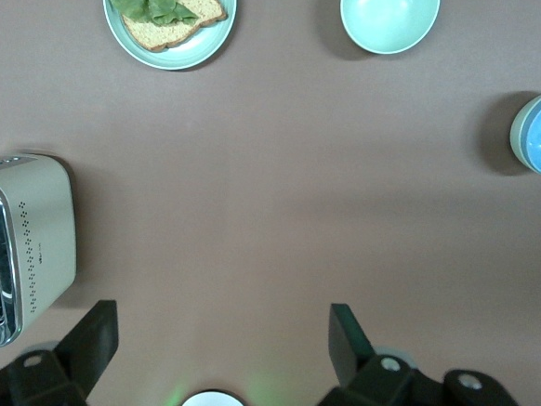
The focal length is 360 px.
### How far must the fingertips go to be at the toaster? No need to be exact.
~42 centimeters

